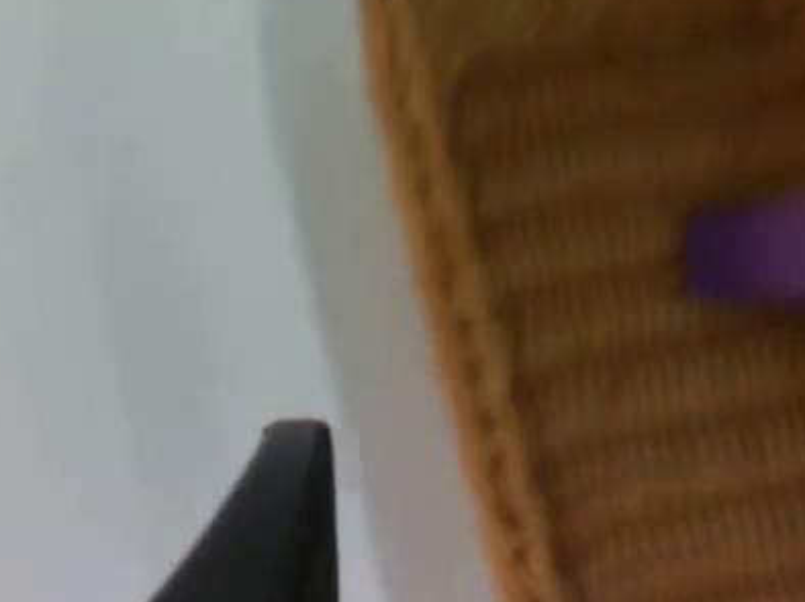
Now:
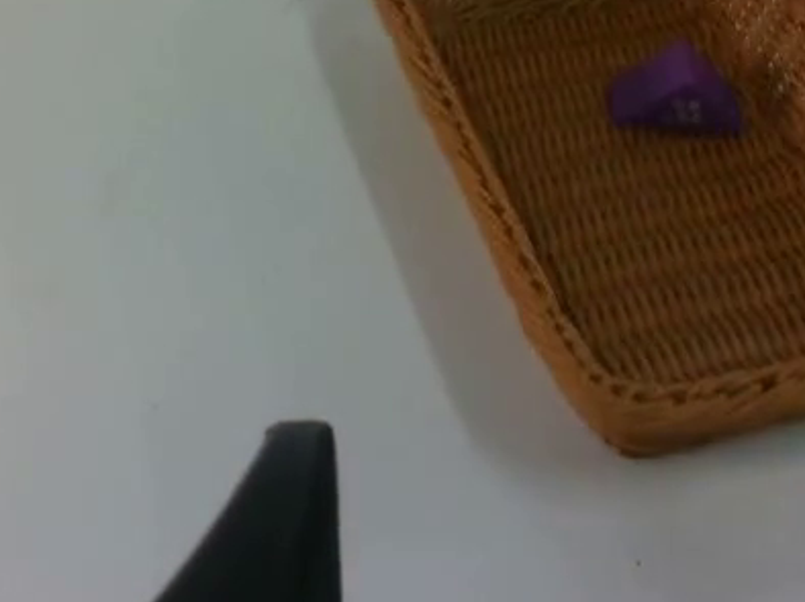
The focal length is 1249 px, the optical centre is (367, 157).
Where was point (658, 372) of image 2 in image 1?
out of view
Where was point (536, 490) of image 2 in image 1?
out of view
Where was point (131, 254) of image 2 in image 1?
out of view
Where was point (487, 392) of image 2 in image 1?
out of view
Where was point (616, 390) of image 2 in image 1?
out of view
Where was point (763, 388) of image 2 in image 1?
out of view
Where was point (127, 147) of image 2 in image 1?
out of view
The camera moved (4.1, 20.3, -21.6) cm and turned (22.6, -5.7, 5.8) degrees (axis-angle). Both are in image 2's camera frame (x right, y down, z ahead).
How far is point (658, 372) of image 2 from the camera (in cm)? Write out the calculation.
Match in image 1: out of view, so can't triangulate
Estimated depth ≈ 48.7 cm
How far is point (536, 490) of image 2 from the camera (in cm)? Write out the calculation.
Match in image 1: out of view, so can't triangulate
Estimated depth ≈ 45.9 cm
